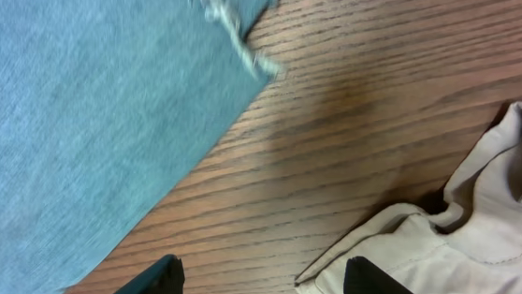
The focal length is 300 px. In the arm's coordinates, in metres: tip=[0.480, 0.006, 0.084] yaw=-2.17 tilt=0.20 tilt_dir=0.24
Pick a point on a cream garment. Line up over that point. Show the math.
Cream garment: at (485, 271)
Going straight down, the gripper lands at: (286, 176)
Gap right in the image ≈ 0.108 m
Gap up in the image ≈ -0.041 m
Image right, in the arm's axes = (cos(yaw), sin(yaw)) = (cos(-2.17), sin(-2.17)) = (-0.564, -0.826)
Image up, in the arm's axes = (-sin(yaw), cos(yaw)) = (0.826, -0.564)
Move = gap right * image right + gap up * image up = 0.108 * (-0.564, -0.826) + (-0.041) * (0.826, -0.564) = (-0.095, -0.066) m
Target = tip + move = (0.480, 0.006) + (-0.095, -0.066) = (0.385, -0.060) m
Distance to move = sqrt((-0.095)^2 + (-0.066)^2) = 0.116 m
Lined up already (within 0.02 m)? 0.116 >= 0.02, so no
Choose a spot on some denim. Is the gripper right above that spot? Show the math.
Denim: at (112, 86)
Going straight down, the gripper lands at: (286, 176)
Gap right in the image ≈ -0.107 m
Gap up in the image ≈ 0.050 m
Image right, in the arm's axes = (cos(yaw), sin(yaw)) = (cos(-2.17), sin(-2.17)) = (-0.564, -0.826)
Image up, in the arm's axes = (-sin(yaw), cos(yaw)) = (0.826, -0.564)
Move = gap right * image right + gap up * image up = -0.107 * (-0.564, -0.826) + 0.050 * (0.826, -0.564) = (0.102, 0.060) m
Target = tip + move = (0.480, 0.006) + (0.102, 0.060) = (0.582, 0.066) m
Distance to move = sqrt(0.102^2 + 0.060^2) = 0.118 m
Lined up (within 0.02 m)? 0.118 >= 0.02, so no
